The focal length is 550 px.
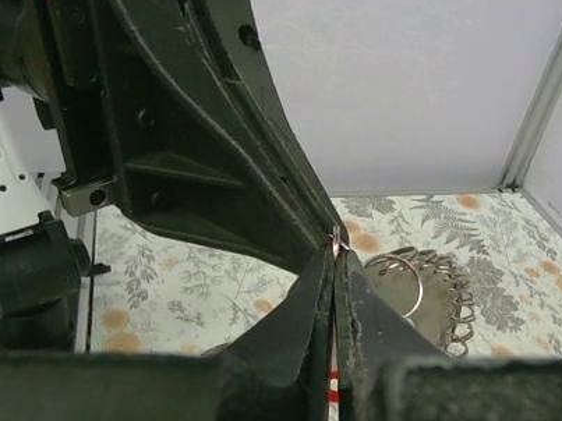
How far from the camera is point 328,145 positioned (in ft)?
2.863

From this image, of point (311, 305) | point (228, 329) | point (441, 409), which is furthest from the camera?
point (228, 329)

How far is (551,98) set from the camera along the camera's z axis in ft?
2.879

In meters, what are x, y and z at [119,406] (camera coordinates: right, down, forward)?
(-0.010, 0.012, 0.034)

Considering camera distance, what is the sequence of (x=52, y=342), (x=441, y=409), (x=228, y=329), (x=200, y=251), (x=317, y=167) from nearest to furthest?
(x=441, y=409), (x=52, y=342), (x=228, y=329), (x=200, y=251), (x=317, y=167)

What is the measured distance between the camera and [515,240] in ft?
2.686

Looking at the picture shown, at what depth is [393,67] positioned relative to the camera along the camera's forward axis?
0.811 meters

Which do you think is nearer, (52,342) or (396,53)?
(52,342)

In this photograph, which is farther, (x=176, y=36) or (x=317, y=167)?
(x=317, y=167)

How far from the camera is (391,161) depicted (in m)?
0.918

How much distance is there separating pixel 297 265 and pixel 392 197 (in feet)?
2.397

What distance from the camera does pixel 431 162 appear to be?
93.9 cm

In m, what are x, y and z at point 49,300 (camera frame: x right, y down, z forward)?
(-0.202, 0.079, 0.505)

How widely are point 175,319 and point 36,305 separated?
0.157 metres

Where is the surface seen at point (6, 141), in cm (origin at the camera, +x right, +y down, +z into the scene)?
(-23.2, -5.9, 48.7)

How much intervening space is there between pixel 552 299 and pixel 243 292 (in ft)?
1.391

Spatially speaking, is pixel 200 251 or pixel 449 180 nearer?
pixel 200 251

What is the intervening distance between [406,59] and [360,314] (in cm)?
77.0

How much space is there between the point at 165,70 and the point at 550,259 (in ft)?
2.550

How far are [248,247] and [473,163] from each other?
0.871 metres

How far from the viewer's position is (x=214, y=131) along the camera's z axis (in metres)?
0.162

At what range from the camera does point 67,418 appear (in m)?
0.034

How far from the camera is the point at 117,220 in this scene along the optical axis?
74.1 cm
